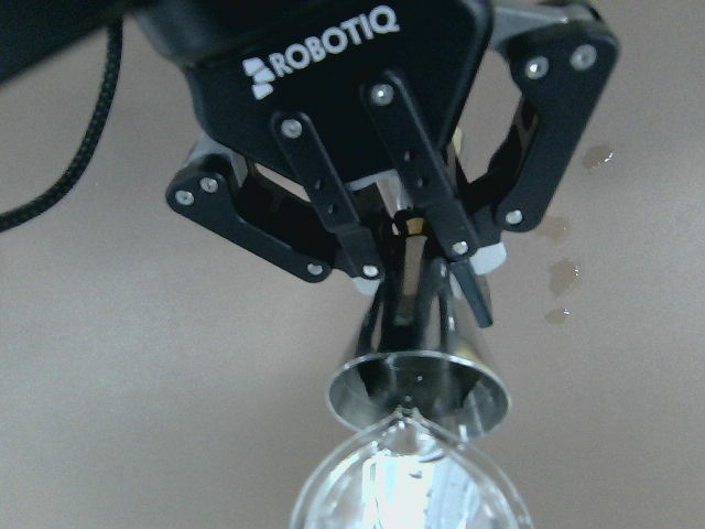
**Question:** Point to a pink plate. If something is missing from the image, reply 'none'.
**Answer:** none

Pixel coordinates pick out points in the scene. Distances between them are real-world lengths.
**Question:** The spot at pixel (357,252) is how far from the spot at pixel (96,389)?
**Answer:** 0.363 m

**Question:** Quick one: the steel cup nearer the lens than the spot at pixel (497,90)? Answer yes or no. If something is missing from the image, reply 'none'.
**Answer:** Yes

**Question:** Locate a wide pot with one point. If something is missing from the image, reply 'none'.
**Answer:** none

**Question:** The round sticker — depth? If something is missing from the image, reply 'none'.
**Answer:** none

